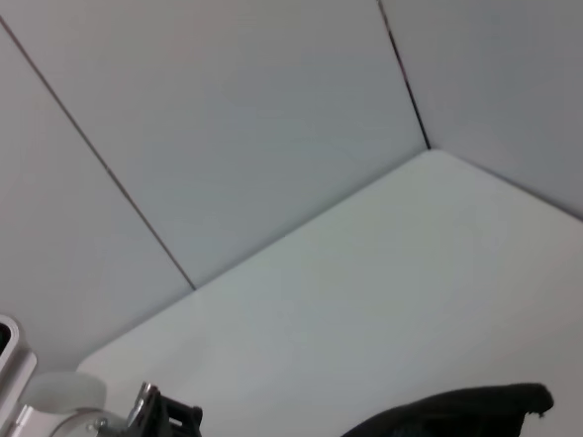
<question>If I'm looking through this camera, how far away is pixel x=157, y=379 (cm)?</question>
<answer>Close to 70.5 centimetres.</answer>
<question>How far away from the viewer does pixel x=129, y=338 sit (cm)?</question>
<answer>I'd estimate 79.2 centimetres.</answer>
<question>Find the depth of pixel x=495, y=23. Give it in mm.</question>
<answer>Roughly 580 millimetres.</answer>
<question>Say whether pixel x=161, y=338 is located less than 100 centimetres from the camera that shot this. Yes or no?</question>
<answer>Yes</answer>
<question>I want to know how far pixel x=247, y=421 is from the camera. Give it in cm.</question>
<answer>Approximately 59.8 centimetres.</answer>
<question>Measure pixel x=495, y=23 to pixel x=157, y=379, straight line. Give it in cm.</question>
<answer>Close to 53.0 centimetres.</answer>
